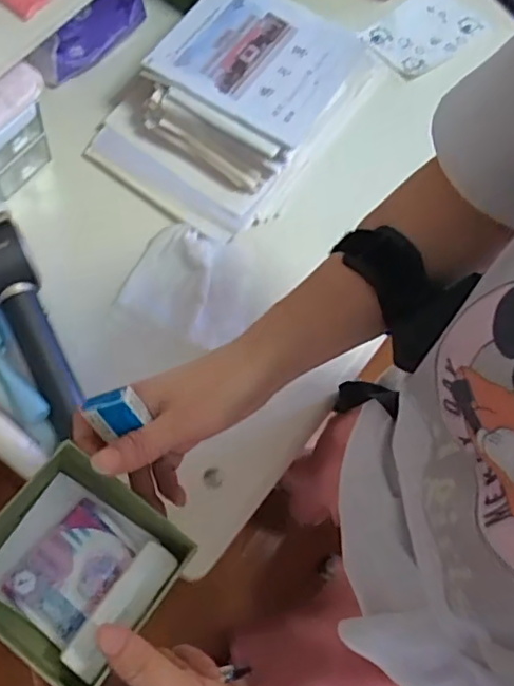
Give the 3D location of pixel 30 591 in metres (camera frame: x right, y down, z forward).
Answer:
(-0.126, 0.138, 0.332)

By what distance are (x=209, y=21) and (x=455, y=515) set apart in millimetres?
578

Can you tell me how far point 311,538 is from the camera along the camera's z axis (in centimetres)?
128.2

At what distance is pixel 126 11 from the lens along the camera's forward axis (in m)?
0.715

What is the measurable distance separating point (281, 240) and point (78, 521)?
42.1 cm

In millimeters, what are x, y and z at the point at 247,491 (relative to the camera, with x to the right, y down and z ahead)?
(-12, 143, 606)

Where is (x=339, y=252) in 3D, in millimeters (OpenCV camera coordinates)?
(50, -57, 401)

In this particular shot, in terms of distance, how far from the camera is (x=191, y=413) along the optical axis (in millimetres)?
345

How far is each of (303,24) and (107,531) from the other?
0.588m

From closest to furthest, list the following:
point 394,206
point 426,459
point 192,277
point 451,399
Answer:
1. point 451,399
2. point 426,459
3. point 394,206
4. point 192,277

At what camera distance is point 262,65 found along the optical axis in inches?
26.31

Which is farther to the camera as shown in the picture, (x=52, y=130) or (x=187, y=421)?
(x=52, y=130)

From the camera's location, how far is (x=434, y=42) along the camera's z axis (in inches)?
31.82

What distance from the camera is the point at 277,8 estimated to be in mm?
699

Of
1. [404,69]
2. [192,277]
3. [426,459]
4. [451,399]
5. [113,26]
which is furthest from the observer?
[404,69]

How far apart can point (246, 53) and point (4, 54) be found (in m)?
0.258

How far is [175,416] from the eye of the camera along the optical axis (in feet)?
1.129

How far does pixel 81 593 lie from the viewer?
0.343 metres

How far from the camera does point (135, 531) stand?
1.201 feet

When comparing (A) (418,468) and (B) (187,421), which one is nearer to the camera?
(B) (187,421)

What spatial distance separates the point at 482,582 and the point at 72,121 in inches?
24.22

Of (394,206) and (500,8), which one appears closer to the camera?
(394,206)

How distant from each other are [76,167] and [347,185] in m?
0.307
